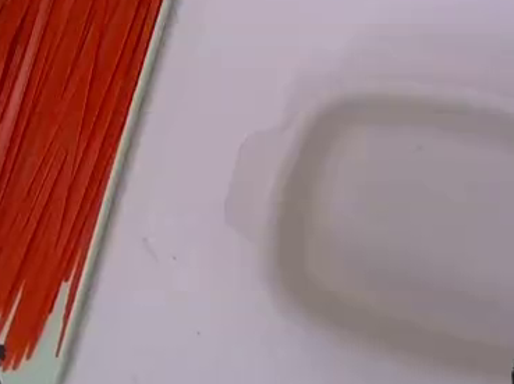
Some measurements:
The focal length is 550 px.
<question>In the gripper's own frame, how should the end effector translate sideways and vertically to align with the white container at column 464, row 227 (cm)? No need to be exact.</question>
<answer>12 centimetres right and 10 centimetres down</answer>
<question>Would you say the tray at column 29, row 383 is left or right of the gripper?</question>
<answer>left</answer>
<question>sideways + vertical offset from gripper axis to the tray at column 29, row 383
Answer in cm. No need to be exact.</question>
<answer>15 centimetres left and 21 centimetres down</answer>
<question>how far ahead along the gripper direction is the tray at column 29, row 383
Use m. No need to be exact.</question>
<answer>roughly 0.19 metres</answer>
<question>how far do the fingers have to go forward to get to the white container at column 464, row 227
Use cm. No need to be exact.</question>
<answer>roughly 19 centimetres</answer>
